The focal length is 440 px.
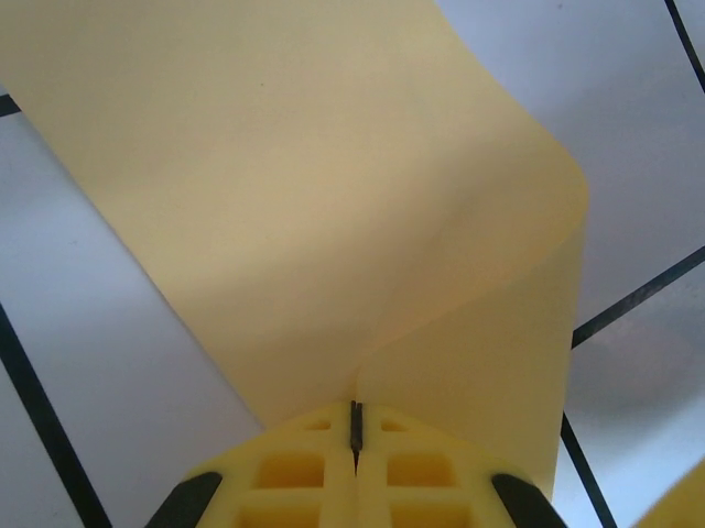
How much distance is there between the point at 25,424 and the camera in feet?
0.26

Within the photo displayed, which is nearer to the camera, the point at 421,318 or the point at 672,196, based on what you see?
the point at 421,318

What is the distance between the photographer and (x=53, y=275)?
83mm

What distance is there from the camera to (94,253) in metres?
0.09

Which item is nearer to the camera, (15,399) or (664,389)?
(15,399)

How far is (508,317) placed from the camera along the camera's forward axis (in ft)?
0.35

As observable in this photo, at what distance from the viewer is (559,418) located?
4.31 inches

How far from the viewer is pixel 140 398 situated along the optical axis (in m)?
0.09

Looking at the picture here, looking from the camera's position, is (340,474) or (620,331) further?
(620,331)

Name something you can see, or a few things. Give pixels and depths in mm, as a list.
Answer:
- sheet (331,198): 99 mm

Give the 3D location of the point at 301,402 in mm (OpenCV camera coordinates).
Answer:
(-10, 29, 93)

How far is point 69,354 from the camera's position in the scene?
8.2 cm

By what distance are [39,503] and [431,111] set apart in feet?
0.38

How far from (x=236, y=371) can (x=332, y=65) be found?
0.240 ft

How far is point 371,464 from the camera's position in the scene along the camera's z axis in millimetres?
67

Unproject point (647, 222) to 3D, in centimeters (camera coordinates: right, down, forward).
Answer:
(8.6, -1.3, 12.5)

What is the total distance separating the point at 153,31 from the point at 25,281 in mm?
57

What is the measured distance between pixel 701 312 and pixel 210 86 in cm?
14.8
